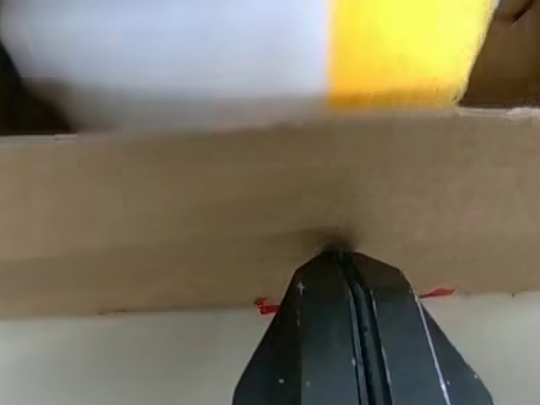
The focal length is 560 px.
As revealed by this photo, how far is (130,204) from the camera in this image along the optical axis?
72 millimetres

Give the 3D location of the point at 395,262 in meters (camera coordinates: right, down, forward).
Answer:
(0.023, 0.011, 0.100)

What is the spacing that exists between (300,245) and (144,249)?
25mm

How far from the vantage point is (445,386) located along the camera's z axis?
0.061 meters

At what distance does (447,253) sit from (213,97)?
0.166 ft

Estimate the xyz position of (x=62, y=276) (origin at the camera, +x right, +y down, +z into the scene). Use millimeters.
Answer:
(-34, 12, 93)

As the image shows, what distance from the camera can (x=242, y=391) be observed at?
0.063 m

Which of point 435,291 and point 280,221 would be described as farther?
point 435,291

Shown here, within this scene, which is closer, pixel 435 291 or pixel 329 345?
pixel 329 345

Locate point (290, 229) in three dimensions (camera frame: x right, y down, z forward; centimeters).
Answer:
(0.3, 0.4, 8.5)

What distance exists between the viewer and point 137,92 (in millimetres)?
88

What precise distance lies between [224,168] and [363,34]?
0.034 meters

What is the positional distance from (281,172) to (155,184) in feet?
0.051

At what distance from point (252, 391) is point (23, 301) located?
0.189 feet

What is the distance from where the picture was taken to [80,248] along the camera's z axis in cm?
8.3

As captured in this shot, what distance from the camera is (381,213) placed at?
0.270ft

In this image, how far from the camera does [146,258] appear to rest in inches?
3.47

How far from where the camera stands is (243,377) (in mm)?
65

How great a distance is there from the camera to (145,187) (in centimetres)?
6.9

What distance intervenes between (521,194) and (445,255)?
0.081ft
